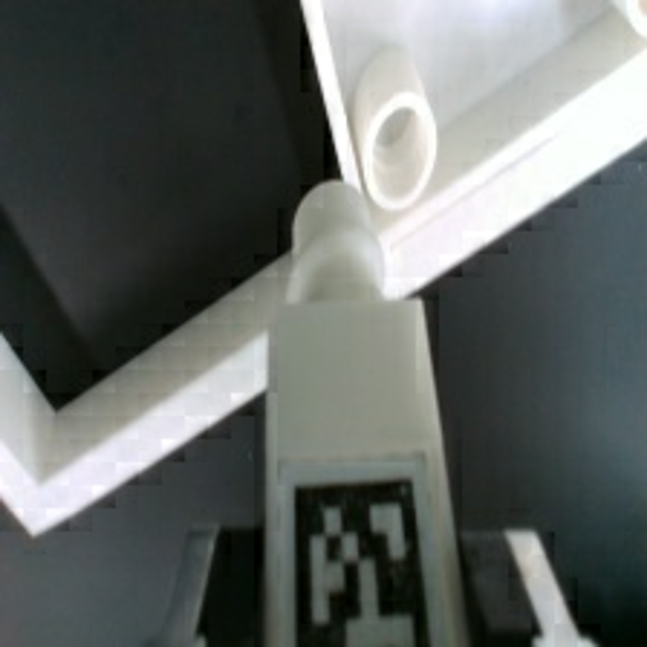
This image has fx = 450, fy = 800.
If you measured from the camera, would the surface at 350,47 or the surface at 590,587 be closer?
surface at 350,47
If you measured from the camera, would the surface at 226,275 or the surface at 246,434 be closer?
surface at 226,275
If you measured from the camera, would the surface at 492,411 or the surface at 47,108 be closer?
surface at 47,108
